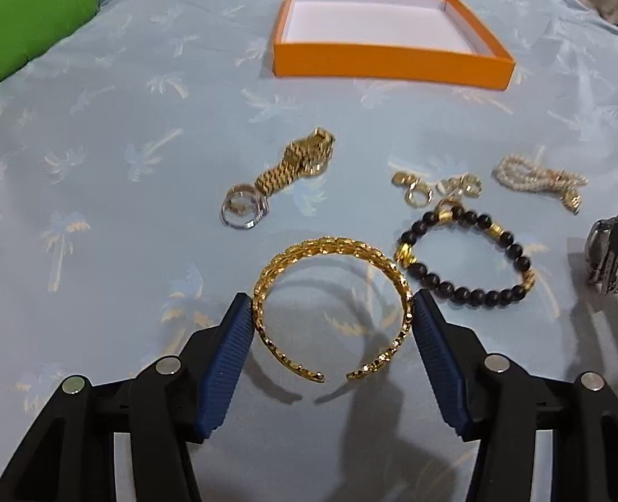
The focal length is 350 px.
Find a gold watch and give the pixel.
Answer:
[299,163]

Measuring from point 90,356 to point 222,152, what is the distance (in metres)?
0.14

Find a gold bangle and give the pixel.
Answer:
(330, 247)

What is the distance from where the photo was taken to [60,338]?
0.461 ft

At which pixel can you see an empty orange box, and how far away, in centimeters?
(389,59), 23.5 centimeters

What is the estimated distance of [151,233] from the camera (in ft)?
0.57

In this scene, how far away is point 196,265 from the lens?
0.539 ft

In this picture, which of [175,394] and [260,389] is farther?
[260,389]

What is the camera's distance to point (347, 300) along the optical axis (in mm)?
154

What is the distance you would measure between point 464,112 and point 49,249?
0.30 metres

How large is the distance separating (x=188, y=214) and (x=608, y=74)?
0.55 m

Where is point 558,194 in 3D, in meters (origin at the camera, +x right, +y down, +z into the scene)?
(0.166, -0.032, 0.183)

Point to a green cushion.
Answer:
[2,17]

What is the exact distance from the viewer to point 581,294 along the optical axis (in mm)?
145

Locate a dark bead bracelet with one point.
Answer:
(470, 255)

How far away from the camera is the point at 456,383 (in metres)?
0.07

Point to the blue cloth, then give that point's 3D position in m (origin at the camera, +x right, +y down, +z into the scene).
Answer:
(78, 292), at (-0.124, 0.026, 0.155)

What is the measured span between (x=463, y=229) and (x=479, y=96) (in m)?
0.15

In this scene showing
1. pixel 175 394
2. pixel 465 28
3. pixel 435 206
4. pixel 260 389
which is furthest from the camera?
pixel 465 28

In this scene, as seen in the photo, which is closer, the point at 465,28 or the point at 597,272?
the point at 597,272

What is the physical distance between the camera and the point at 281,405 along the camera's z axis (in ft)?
0.43

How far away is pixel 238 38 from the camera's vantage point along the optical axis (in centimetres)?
29.8

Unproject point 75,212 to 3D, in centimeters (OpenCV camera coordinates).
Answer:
(-14.9, -2.0, 18.2)
